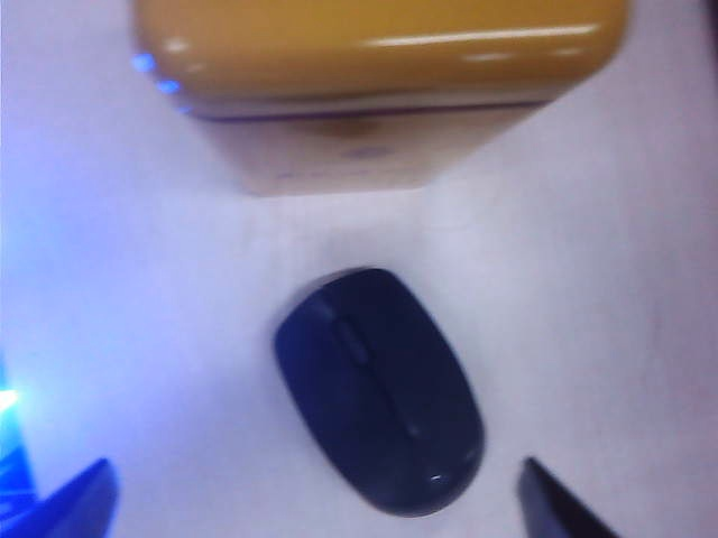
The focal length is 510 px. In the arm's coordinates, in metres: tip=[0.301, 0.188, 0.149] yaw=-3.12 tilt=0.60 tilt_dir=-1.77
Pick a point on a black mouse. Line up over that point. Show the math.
Black mouse: pixel (375, 378)
Where the gripper would land: (306, 374)
Gap right in the picture ≈ 0.024 m
Gap up in the picture ≈ -0.001 m
Picture right, in the arm's axes = (cos(yaw), sin(yaw)) = (cos(-3.12), sin(-3.12)) = (-1.000, -0.022)
Picture up, in the arm's axes = (-sin(yaw), cos(yaw)) = (0.022, -1.000)
Move = gap right × picture right + gap up × picture up = 0.024 × (-1.000, -0.022) + (-0.001) × (0.022, -1.000) = (-0.024, 0.000) m
New position = tip + move = (0.301, 0.188) + (-0.024, 0.000) = (0.277, 0.188) m
Distance to move = √((-0.024)² + 0.000²) = 0.024 m
Lined up to begin with (within 0.02 m)? 0.024 ≥ 0.02, so no
